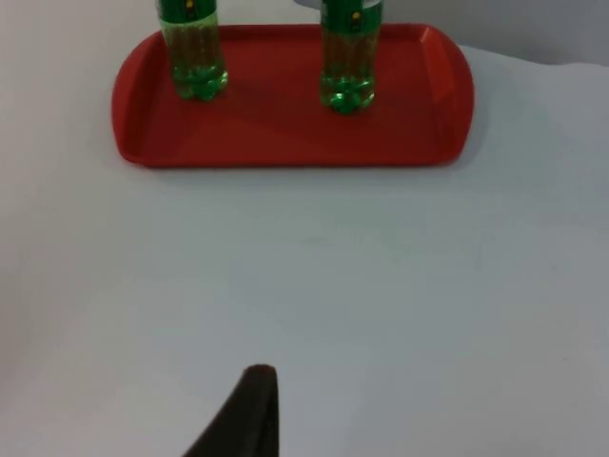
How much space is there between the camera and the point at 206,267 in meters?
0.506

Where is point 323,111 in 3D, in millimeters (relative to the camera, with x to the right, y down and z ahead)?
(22, -148, 643)

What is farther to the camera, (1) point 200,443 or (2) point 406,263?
(2) point 406,263

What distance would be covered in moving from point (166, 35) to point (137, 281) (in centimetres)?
27.5

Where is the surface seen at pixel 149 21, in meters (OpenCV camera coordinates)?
(-0.206, -0.300, 0.784)

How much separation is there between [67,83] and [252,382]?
0.681 m

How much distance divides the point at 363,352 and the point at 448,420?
7.8 cm

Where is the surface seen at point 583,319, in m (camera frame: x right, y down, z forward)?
(0.222, 0.059, 0.464)

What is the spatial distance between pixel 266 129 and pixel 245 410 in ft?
1.818

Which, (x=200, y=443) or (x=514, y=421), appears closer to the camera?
(x=200, y=443)

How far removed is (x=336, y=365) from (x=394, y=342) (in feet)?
0.165

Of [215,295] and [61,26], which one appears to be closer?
[215,295]

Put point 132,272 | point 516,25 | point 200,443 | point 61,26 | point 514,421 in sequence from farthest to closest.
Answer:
point 61,26
point 516,25
point 132,272
point 514,421
point 200,443

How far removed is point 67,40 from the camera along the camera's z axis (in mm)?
757

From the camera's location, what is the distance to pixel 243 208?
1.813ft

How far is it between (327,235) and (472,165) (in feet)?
0.571

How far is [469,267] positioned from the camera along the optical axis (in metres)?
0.500

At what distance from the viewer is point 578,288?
0.483 metres

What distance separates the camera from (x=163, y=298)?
485 mm

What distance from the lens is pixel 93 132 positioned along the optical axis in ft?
2.071

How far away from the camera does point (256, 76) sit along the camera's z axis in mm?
691

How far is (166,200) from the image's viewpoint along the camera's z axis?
56.1 cm

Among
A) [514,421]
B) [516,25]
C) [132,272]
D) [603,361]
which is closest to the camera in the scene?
[514,421]
